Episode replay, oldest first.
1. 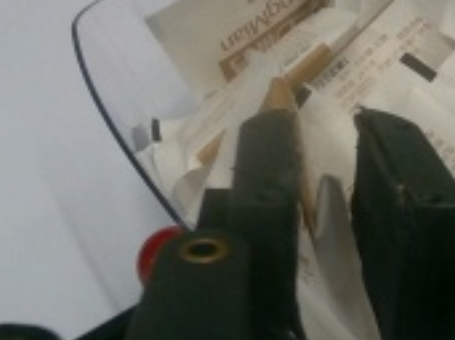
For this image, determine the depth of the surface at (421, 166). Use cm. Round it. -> 8
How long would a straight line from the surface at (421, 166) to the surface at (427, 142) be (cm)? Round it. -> 1
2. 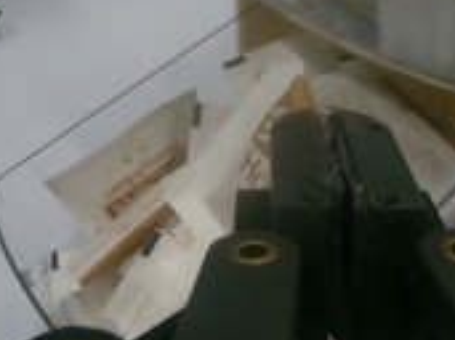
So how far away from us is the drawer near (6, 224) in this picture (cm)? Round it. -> 21
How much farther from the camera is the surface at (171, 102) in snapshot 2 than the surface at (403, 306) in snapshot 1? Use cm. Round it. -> 16
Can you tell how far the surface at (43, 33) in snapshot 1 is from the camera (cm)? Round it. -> 24
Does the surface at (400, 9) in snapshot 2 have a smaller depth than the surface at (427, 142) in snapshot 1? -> no
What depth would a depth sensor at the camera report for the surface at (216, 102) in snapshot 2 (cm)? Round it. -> 24
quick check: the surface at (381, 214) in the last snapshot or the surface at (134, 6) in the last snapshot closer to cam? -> surface at (381, 214) in the last snapshot
